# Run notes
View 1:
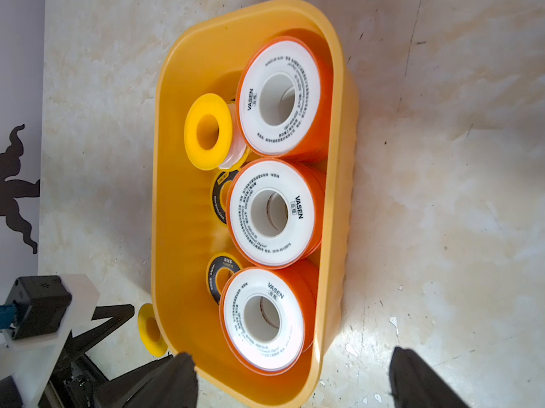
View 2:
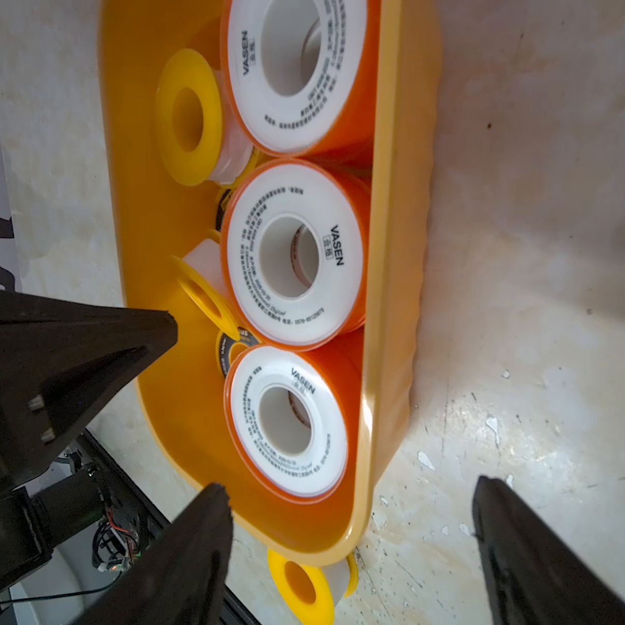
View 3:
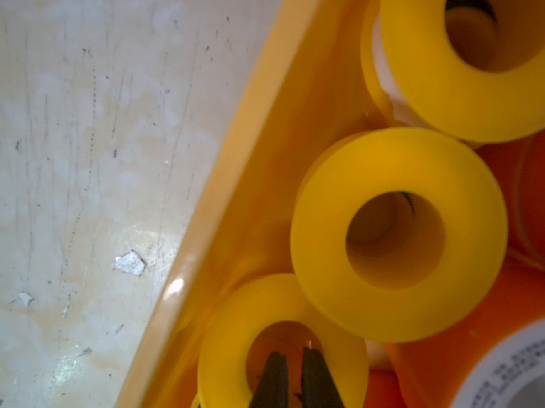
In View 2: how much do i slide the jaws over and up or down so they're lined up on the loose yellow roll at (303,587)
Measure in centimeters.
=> left: 3.4 centimetres / down: 17.3 centimetres
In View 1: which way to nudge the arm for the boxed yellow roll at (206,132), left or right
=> left
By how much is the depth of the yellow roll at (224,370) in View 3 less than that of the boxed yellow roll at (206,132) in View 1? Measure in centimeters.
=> 15.2 centimetres
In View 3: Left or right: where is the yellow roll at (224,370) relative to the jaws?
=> left
